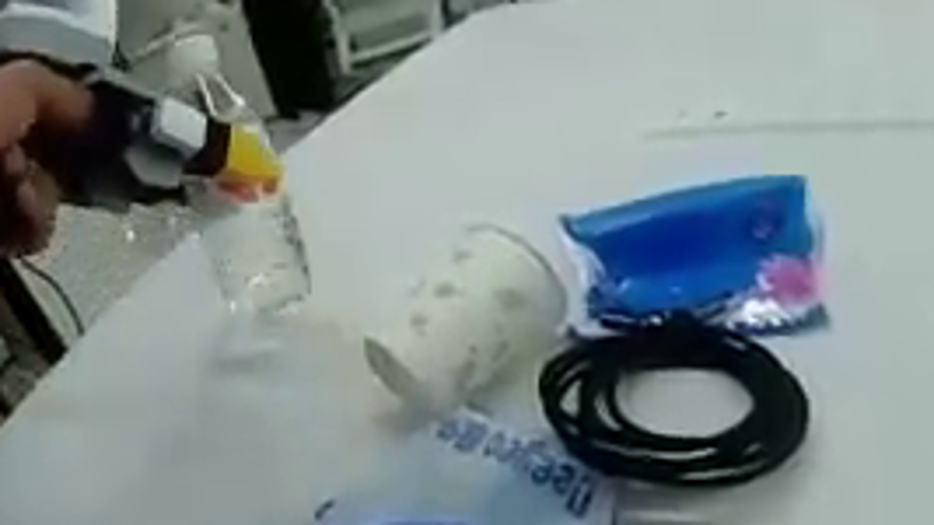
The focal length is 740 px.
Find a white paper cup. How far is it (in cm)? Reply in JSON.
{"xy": [487, 309], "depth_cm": 33.5}
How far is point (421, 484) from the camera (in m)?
0.308
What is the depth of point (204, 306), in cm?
54.1
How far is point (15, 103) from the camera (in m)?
0.246
